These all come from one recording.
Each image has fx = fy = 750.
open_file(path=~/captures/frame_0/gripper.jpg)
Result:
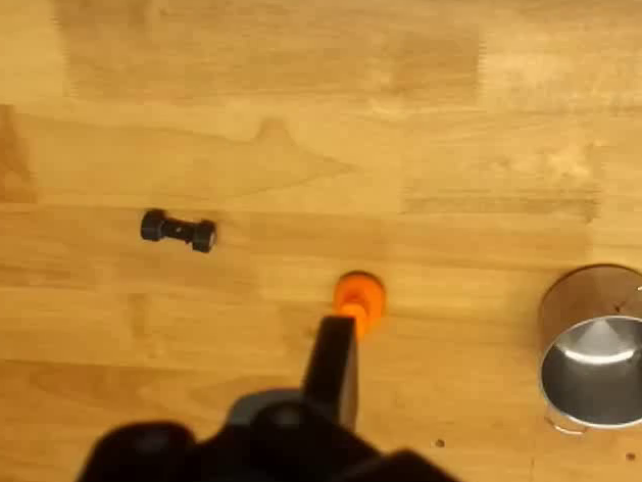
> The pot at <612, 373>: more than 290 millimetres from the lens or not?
yes
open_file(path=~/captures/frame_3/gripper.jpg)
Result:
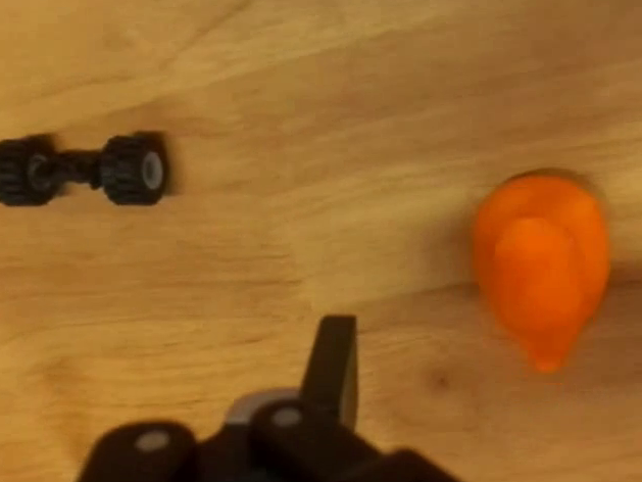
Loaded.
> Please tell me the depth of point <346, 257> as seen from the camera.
Depth: 235 millimetres.
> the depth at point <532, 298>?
About 194 millimetres from the camera.
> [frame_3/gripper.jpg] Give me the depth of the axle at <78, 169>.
It's roughly 233 millimetres from the lens.
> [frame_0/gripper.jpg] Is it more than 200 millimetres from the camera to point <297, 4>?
yes
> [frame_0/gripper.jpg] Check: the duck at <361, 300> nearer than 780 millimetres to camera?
yes
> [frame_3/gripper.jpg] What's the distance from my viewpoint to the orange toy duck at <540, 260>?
The depth is 190 millimetres.
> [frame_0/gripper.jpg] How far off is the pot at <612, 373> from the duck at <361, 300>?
It's about 194 millimetres.
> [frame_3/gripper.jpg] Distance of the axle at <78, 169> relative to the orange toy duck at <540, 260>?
My estimate is 138 millimetres.
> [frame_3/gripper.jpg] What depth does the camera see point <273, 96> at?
Around 222 millimetres.
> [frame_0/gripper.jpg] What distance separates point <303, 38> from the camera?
475 millimetres, roughly.
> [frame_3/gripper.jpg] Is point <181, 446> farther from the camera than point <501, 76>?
no
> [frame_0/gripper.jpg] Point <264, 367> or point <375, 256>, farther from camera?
Point <264, 367> is farther.
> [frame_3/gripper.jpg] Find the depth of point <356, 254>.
That's 234 millimetres.
